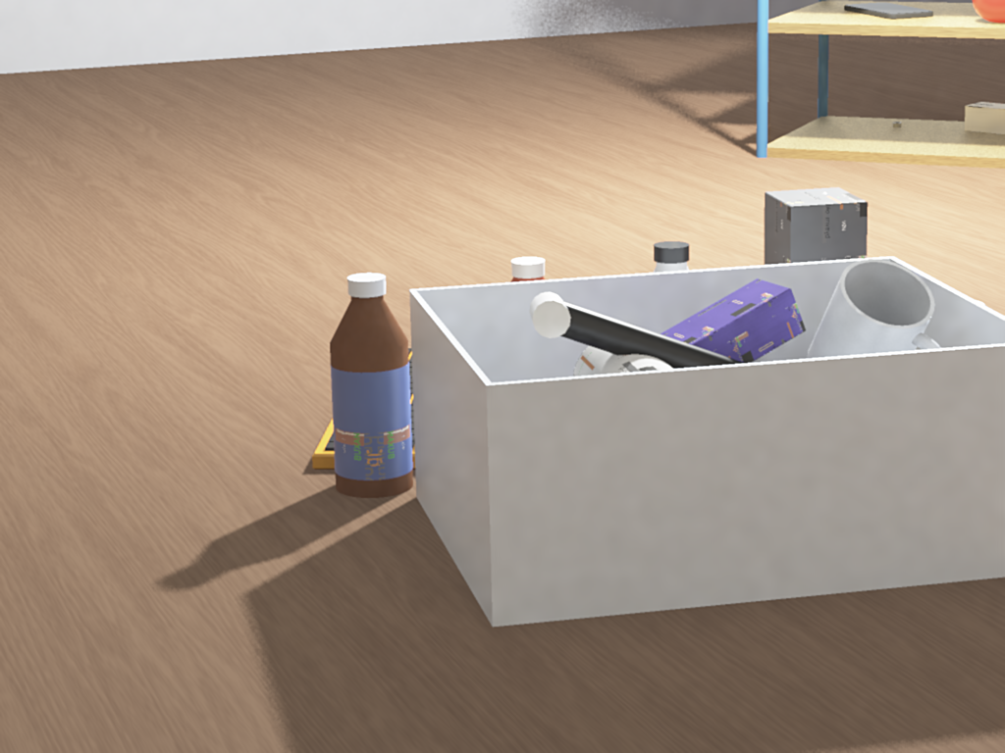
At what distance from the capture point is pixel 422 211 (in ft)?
10.02

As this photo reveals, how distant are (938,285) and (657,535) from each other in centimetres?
35.9

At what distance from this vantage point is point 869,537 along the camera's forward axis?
64.14 inches

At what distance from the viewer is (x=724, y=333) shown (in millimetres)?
1714

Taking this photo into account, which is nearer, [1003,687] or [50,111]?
[1003,687]

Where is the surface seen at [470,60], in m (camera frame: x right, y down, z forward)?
(-0.062, -0.619, 4.574)

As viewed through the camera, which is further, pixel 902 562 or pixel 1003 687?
pixel 902 562

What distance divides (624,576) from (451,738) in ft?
0.78

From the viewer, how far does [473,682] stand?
1491 millimetres

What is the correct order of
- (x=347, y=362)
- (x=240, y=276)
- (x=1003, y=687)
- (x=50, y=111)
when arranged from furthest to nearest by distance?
(x=50, y=111)
(x=240, y=276)
(x=347, y=362)
(x=1003, y=687)

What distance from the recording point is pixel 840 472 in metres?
1.61

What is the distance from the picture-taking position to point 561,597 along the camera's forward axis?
159.2cm

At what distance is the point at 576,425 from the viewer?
5.129 ft

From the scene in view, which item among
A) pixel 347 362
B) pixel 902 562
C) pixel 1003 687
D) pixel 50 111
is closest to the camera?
pixel 1003 687

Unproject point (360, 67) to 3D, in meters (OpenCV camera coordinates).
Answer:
(-0.274, -0.597, 4.510)

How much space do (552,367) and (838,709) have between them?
0.51 meters

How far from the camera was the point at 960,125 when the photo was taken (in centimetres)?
354.9

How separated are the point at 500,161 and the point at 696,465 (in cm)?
187.4

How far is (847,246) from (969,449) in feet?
1.38

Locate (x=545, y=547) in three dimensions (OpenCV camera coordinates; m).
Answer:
(0.029, 0.116, 1.581)

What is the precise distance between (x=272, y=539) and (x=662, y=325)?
0.36 meters

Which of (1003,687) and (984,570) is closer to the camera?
(1003,687)

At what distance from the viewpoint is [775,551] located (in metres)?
1.62
